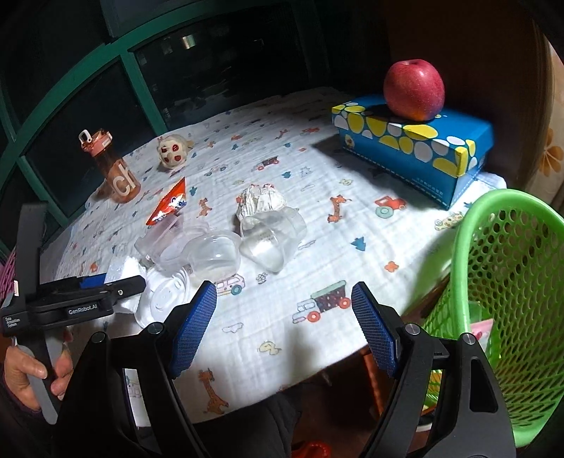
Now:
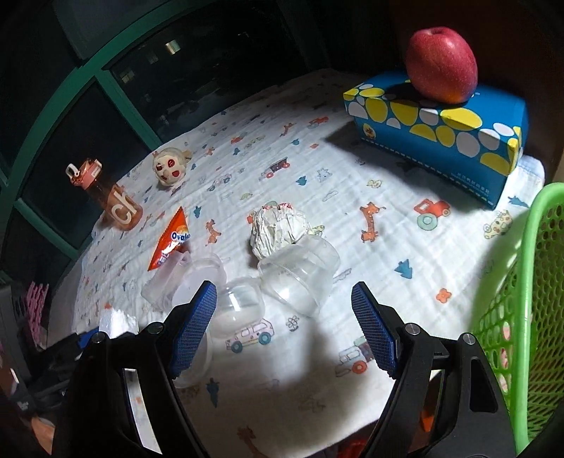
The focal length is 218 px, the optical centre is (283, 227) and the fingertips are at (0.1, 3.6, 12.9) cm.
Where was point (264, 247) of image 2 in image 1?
[247, 213]
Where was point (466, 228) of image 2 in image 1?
[418, 220]
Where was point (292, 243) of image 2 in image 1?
[270, 211]
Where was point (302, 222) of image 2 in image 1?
[280, 198]
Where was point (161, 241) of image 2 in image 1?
[161, 203]
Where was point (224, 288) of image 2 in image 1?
[208, 238]
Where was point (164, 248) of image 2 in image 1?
[163, 209]
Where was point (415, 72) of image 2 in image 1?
[388, 94]
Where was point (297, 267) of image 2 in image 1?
[272, 236]
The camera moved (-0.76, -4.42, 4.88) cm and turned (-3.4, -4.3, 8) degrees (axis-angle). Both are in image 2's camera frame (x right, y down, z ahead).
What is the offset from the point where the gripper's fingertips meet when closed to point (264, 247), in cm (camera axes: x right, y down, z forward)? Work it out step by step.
In image 1: (247, 213)
Lens distortion: small
Without the rotation = (247, 213) rotated by (3.4, 4.3, -8) degrees = (261, 204)
Shift in y = 204 - 247 = -43 px
Pixels from centre = 204 - 227 = -23 px
Depth = (focal length * move down - pixels from centre * move ahead) / shift = (218 * (-4.42) - (-23) * 4.88) / (-43) = (-963.56 - (-112.24)) / (-43) = -851.32 / (-43) = 19.8 cm
Right of the camera = (x - centre x) * depth / focal length = (264 - 283) * 19.8 / 218 = -1.7 cm
Down from the camera = (y - centre y) * depth / focal length = (247 - 227) * 19.8 / 218 = 1.8 cm
From the fingertips = (right, down, depth) - fingertips = (-1.7, 1.8, 19.8) - (0.1, 3.6, 12.9) = (-1.8, -1.8, 6.9) cm
Between the fingers? no
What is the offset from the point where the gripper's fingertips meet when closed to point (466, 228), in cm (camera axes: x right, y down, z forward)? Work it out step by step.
In image 1: (418, 220)
Lens distortion: too large to triangulate
Depth by eye ~ 15.4 cm
Right of the camera ~ 17.5 cm
Down from the camera ~ 0.1 cm
From the fingertips = (right, down, depth) - fingertips = (17.5, 0.1, 15.4) - (0.1, 3.6, 12.9) = (17.4, -3.5, 2.5) cm
Between the fingers? no
